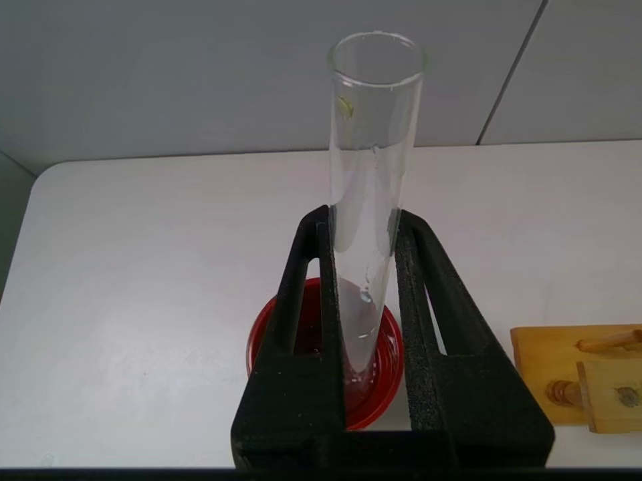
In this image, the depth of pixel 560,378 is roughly 11.2 inches.
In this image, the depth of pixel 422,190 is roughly 14.3 inches.
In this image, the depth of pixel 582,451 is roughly 11.1 inches.
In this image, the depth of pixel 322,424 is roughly 2.8 inches.
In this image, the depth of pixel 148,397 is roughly 12.4 inches.
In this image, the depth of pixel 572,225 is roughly 13.4 inches.
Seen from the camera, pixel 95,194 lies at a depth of 15.2 inches.
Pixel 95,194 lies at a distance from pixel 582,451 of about 16.9 inches.
